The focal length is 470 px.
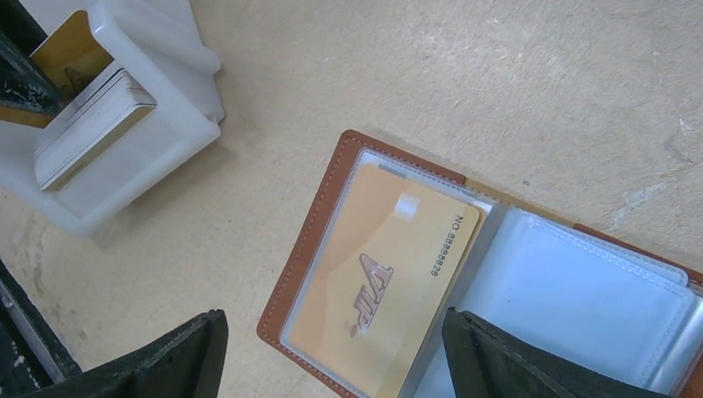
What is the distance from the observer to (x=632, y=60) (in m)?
0.170

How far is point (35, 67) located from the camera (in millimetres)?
214

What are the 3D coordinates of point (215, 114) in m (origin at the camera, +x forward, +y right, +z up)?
(0.250, -0.072, 0.045)

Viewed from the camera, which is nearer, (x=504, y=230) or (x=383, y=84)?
(x=504, y=230)

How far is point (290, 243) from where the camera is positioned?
22.9 cm

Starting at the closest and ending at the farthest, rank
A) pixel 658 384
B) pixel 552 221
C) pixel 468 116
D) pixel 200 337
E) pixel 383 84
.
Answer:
pixel 200 337
pixel 658 384
pixel 552 221
pixel 468 116
pixel 383 84

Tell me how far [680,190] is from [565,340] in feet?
0.204

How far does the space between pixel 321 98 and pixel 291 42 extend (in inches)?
1.58

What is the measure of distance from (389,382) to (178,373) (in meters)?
0.104

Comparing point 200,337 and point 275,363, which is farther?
point 275,363

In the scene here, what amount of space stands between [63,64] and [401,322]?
8.18 inches

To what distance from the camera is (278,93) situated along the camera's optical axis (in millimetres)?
249

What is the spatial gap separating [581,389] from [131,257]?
0.903 ft

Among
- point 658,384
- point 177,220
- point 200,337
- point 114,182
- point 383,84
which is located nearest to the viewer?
point 200,337

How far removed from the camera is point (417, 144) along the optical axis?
0.205m

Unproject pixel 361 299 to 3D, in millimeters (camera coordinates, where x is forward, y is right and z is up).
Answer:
(191, 4, -41)

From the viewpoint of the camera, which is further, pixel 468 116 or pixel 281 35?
pixel 281 35

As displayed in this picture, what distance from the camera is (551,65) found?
7.21 inches

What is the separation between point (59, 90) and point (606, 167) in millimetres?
242

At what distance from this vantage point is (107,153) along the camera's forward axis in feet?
0.778

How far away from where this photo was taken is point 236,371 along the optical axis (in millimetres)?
233

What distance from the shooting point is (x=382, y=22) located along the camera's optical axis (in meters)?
0.224

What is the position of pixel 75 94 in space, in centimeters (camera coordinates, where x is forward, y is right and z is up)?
(24.7, -14.7, 5.5)
